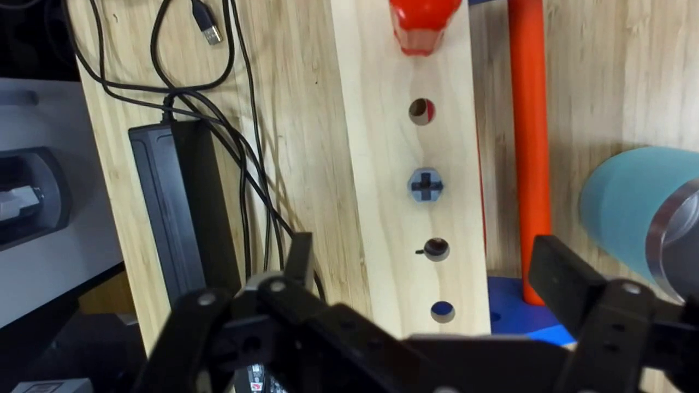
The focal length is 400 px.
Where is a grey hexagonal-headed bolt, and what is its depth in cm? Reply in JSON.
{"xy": [426, 186], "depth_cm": 22.1}
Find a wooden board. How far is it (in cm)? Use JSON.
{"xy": [389, 78], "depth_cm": 21.4}
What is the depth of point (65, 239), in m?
0.537
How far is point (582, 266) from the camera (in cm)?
13.0
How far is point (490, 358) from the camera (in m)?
0.090
